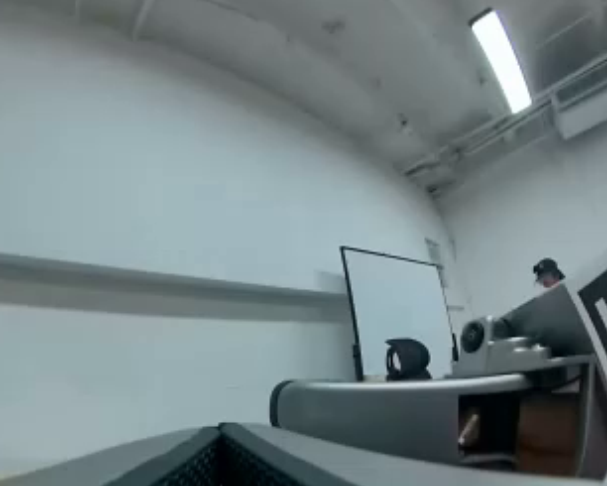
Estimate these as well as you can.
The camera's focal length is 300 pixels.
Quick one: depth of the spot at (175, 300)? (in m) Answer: About 1.27 metres from the camera.
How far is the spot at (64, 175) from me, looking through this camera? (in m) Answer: I'd estimate 0.97 metres.
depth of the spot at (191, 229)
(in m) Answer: Roughly 1.31 metres from the viewpoint.
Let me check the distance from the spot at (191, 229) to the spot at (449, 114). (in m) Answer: roughly 3.18 metres
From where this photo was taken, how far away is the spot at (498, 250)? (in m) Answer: About 3.54 metres.
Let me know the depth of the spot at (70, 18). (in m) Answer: I'd estimate 1.27 metres.
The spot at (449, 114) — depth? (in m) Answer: Around 3.22 metres.
